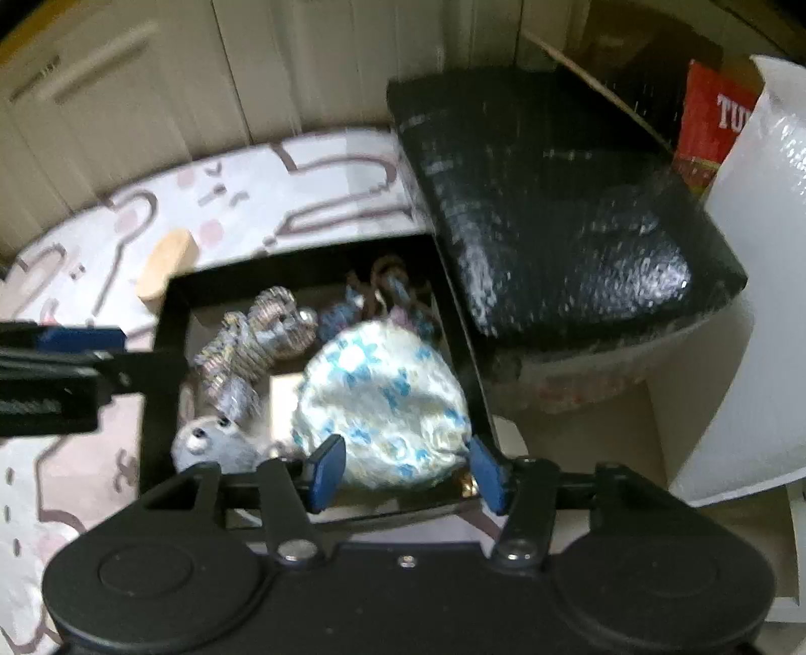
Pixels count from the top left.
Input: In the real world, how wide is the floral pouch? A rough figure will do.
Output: 9 centimetres
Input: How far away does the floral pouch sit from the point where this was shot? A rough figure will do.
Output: 19 centimetres
